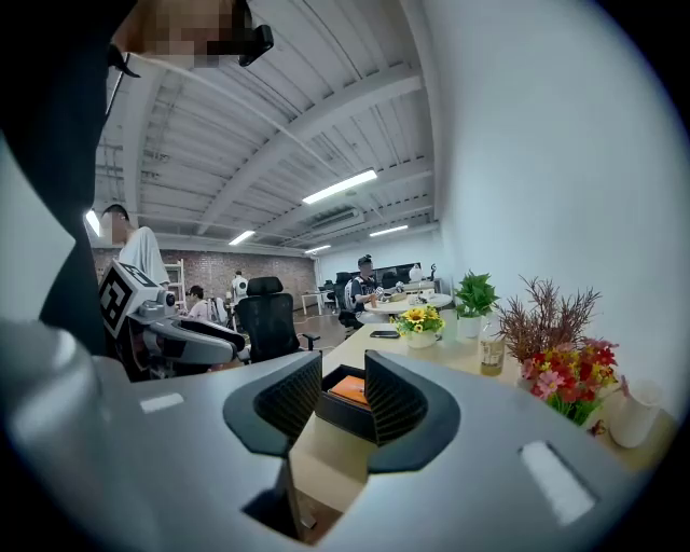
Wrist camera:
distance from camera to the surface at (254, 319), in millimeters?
1367 mm.

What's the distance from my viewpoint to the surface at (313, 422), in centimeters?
31.3 cm.

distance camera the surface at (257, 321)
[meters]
1.372 m.

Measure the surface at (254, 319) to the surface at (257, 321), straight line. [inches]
1.1 in.

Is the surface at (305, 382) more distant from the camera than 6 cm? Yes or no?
Yes.

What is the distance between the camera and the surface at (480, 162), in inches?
34.8 in.

